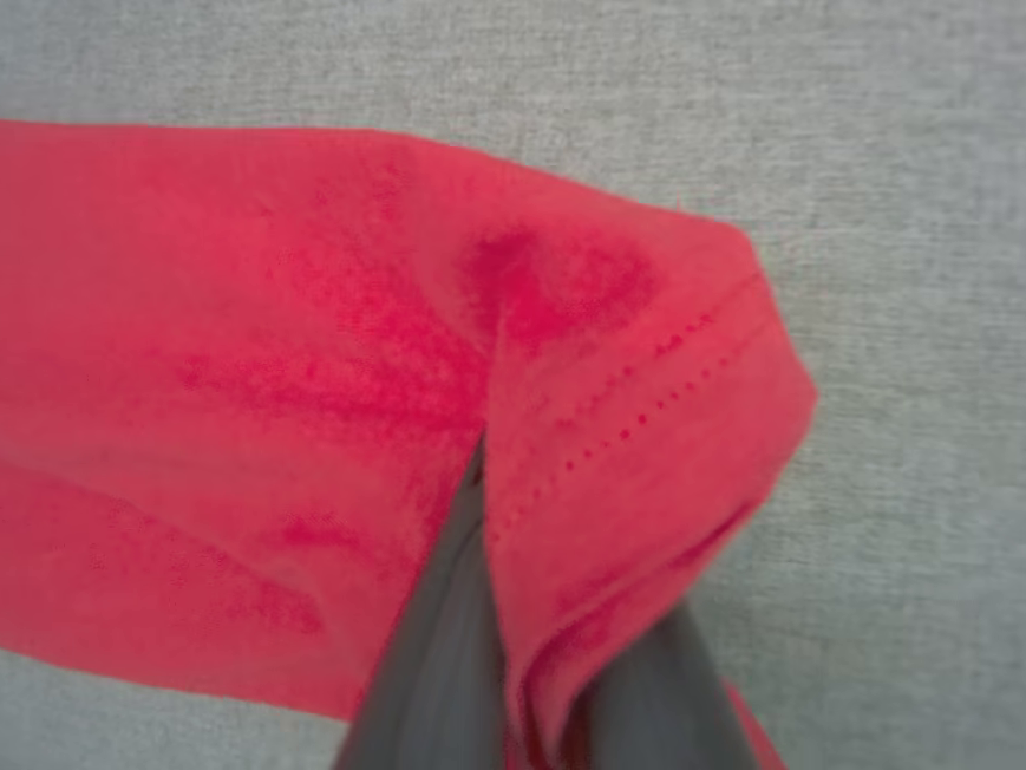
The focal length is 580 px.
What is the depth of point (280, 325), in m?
0.13
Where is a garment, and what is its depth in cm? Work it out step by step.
Location: (161, 346)
Opposite edges: (215, 693), (314, 130)
Span in the image = sqrt((314 - 215)^2 + (693 - 130)^2) = 572 px
Real span ≈ 14.0 cm
Distance from the camera = focal length * real span / span in the image = 580 * 14.0 / 572 = 14.2 cm
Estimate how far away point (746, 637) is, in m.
0.12
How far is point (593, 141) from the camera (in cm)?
12.3
